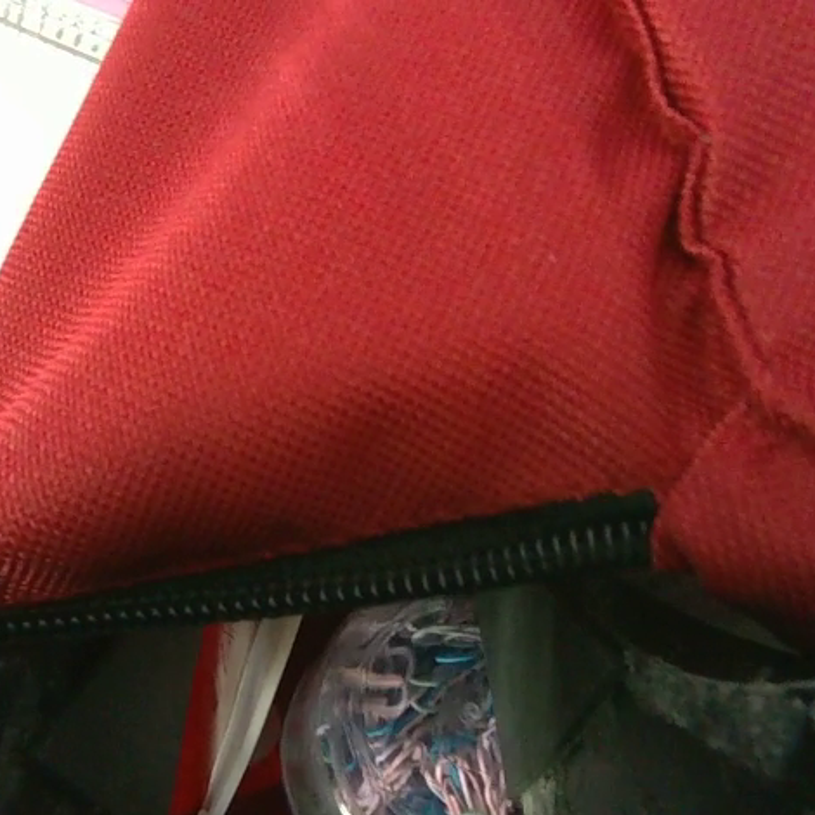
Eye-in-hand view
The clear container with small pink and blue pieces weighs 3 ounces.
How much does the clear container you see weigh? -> The clear container weighs 3 ounces.
Under 130 mm from my fingertips to the zipper located at 293,574? Reply YES or NO. -> YES
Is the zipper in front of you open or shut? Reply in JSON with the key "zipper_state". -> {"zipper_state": "open"}
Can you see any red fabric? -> Yes, there is red fabric in view.
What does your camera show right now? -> It shows a close-up of red woven fabric edged with a black zipper, with a clear container of small pink and blue pieces visible below it.
